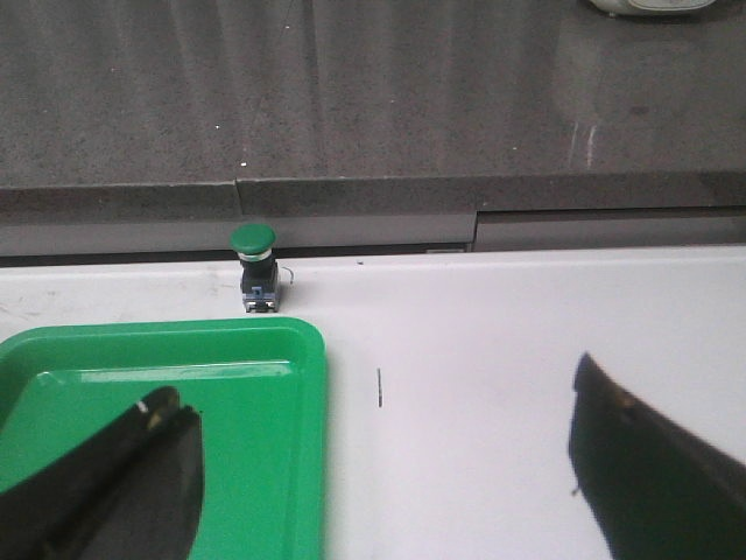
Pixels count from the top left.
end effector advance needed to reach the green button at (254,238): 36.3 cm
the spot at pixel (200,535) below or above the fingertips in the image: below
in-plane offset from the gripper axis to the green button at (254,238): 10.3 cm left / 7.7 cm down
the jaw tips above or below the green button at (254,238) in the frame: below
